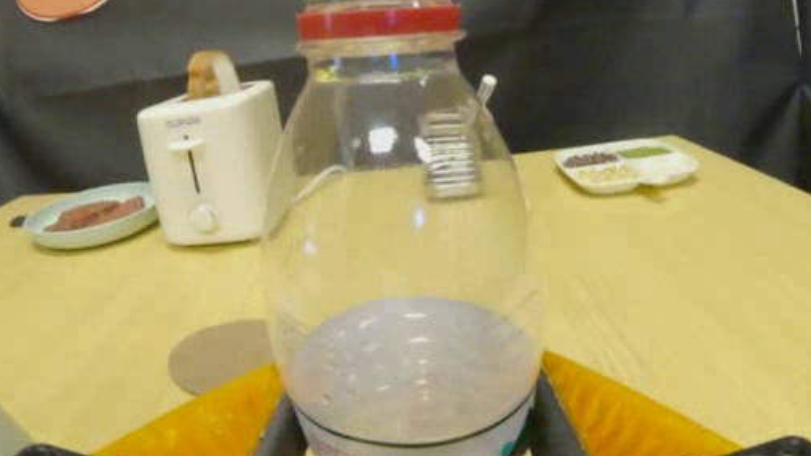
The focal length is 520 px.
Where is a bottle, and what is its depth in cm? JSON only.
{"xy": [401, 295], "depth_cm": 9.6}
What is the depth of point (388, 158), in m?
0.096
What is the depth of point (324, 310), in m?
0.098
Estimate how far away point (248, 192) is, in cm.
51.0
